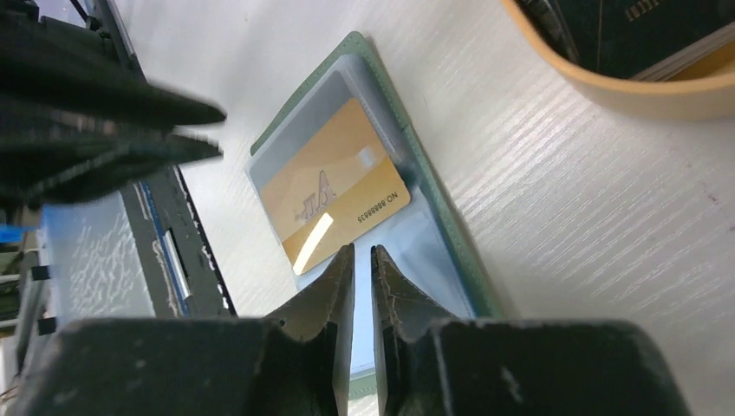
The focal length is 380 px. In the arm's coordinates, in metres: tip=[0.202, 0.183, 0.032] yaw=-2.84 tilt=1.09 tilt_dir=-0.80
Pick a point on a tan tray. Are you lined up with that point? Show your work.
Tan tray: pixel (695, 97)
Going straight down, the gripper lands at: (401, 247)
Gap right in the picture ≈ 0.101 m
Gap up in the picture ≈ 0.038 m
Picture right, in the arm's axes = (cos(yaw), sin(yaw)) = (cos(-2.84), sin(-2.84)) = (-0.955, -0.297)
Picture up, in the arm's axes = (-sin(yaw), cos(yaw)) = (0.297, -0.955)
Move = gap right · picture right + gap up · picture up = 0.101 · (-0.955, -0.297) + 0.038 · (0.297, -0.955) = (-0.085, -0.066) m
New position = tip + move = (0.202, 0.183) + (-0.085, -0.066) = (0.117, 0.117) m
Distance to move = √((-0.085)² + (-0.066)²) = 0.108 m
Lined up (within 0.02 m)? 0.108 ≥ 0.02, so no
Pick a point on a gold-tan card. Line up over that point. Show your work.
Gold-tan card: pixel (335, 191)
Going straight down, the gripper lands at: (401, 247)
Gap right in the picture ≈ -0.027 m
Gap up in the picture ≈ 0.026 m
Picture right, in the arm's axes = (cos(yaw), sin(yaw)) = (cos(-2.84), sin(-2.84)) = (-0.955, -0.297)
Picture up, in the arm's axes = (-sin(yaw), cos(yaw)) = (0.297, -0.955)
Move = gap right · picture right + gap up · picture up = -0.027 · (-0.955, -0.297) + 0.026 · (0.297, -0.955) = (0.034, -0.017) m
New position = tip + move = (0.202, 0.183) + (0.034, -0.017) = (0.236, 0.166) m
Distance to move = √(0.034² + (-0.017)²) = 0.038 m
Lined up already (within 0.02 m)? 0.038 ≥ 0.02, so no
